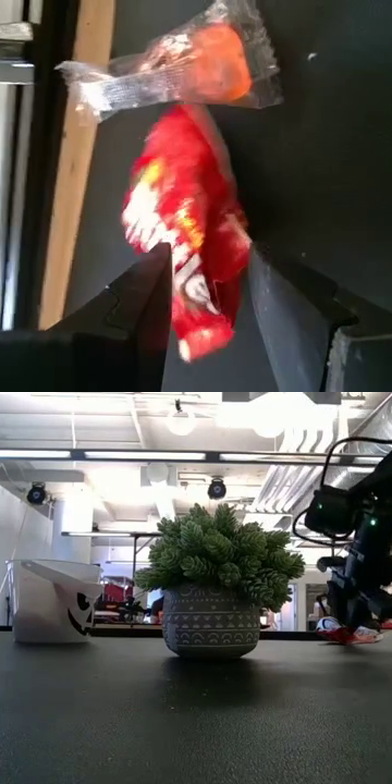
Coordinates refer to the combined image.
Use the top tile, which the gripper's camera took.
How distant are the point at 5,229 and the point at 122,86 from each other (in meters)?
0.12

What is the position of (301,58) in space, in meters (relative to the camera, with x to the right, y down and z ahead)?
(0.032, -0.042, 0.109)

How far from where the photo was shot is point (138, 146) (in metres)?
0.15

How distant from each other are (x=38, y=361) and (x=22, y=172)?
0.16 m

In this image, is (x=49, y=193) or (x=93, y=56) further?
(x=49, y=193)

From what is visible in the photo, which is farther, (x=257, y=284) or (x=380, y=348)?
(x=257, y=284)

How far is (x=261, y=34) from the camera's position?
0.11 metres

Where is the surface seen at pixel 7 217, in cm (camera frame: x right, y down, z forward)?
(-10.5, 1.2, 19.1)

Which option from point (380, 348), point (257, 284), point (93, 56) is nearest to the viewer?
point (380, 348)

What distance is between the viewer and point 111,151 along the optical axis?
159 mm

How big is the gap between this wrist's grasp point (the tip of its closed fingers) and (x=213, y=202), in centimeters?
1.7

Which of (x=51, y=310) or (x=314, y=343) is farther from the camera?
(x=51, y=310)

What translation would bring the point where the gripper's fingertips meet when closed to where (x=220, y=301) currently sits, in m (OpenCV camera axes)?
(0.002, 0.016, 0.005)

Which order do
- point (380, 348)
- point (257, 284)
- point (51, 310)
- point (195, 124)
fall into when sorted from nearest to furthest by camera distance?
point (380, 348), point (257, 284), point (195, 124), point (51, 310)

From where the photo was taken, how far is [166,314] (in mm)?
87

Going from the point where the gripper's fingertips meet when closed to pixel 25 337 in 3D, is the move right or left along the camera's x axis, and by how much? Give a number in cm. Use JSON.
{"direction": "left", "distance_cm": 2.4}

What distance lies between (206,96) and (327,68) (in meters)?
0.04

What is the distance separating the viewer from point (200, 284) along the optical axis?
11.1cm

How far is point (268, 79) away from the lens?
113mm

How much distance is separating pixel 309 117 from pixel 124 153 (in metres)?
0.08

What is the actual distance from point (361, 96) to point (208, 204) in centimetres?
5.5

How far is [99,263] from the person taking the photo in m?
0.18

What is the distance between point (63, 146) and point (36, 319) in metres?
0.12

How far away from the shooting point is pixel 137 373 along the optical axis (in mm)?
59

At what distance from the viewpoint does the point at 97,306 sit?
0.07 m

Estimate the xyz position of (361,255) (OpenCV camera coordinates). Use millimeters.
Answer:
(52, 19, 113)

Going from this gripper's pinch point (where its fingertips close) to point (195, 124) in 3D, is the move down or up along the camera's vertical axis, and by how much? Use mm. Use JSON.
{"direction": "up", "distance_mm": 42}
